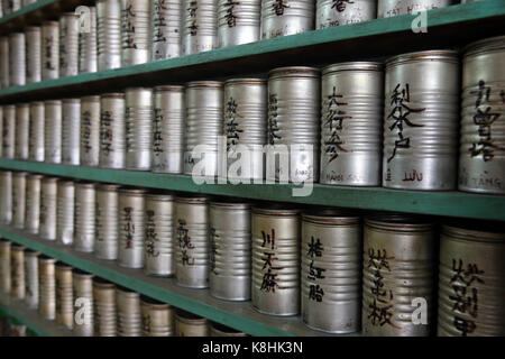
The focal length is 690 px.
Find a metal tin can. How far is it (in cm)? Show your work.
Pixel: (421, 121)
Edge pixels: (418, 189), (424, 52)
Size in pixels = √((424 − 418)² + (189 − 52)²) = 137 px
Real size ≈ 17.3 cm
Distance = focal length × real size ÷ size in pixels = 690 × 17.3 ÷ 137 = 87.1 cm
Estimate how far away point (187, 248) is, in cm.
114.7
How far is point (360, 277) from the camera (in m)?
0.966
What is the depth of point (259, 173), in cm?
103.7
